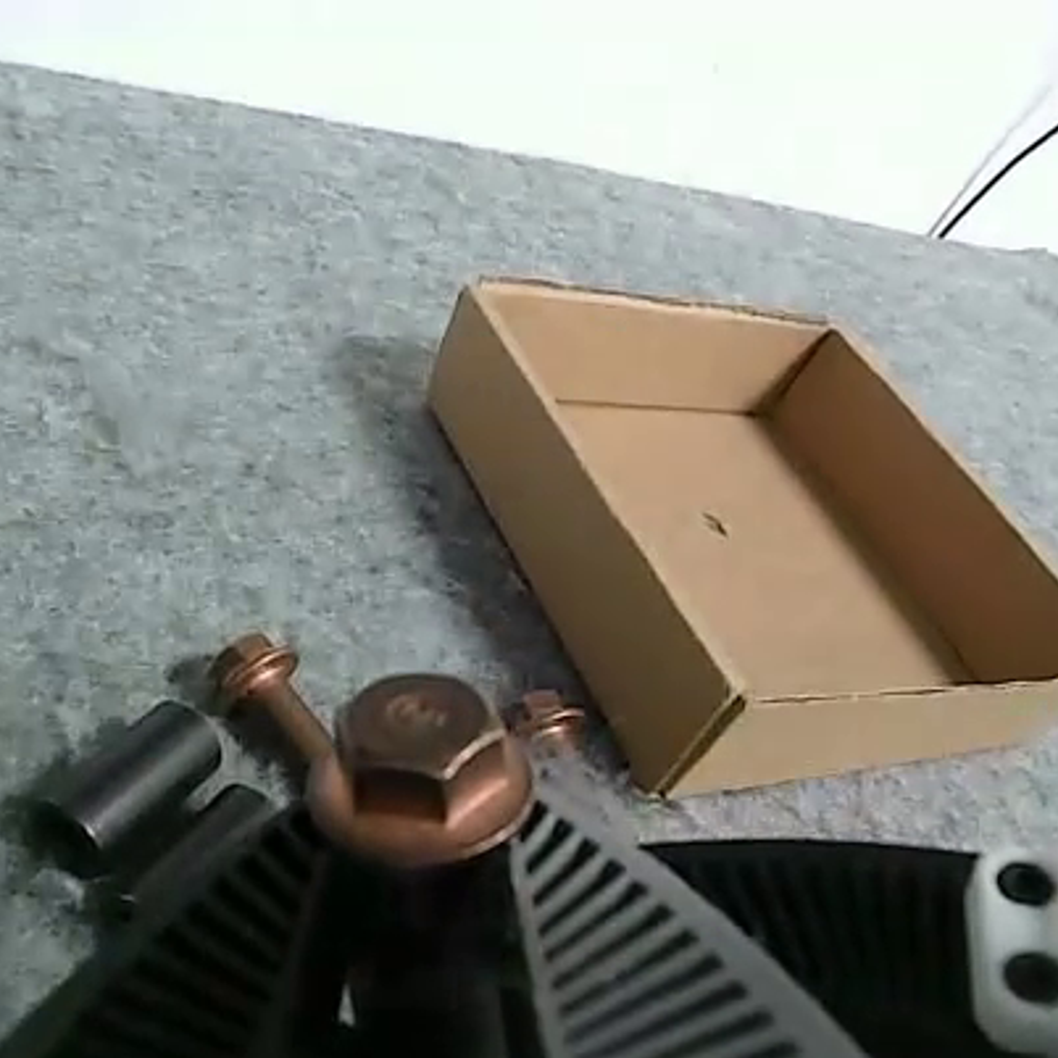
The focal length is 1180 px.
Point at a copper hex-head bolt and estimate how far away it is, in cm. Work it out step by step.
Location: (432, 782)
Endpoints: (337, 732), (523, 820)
Span in pixels = √((523 - 337)² + (820 - 732)²) = 206 px
Physical span ≈ 1.8 cm
Depth = focal length × physical span / span in pixels = 1180 × 1.8 / 206 = 10.3 cm
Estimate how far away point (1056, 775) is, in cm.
32.6
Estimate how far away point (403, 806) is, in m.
0.104
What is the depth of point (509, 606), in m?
0.293
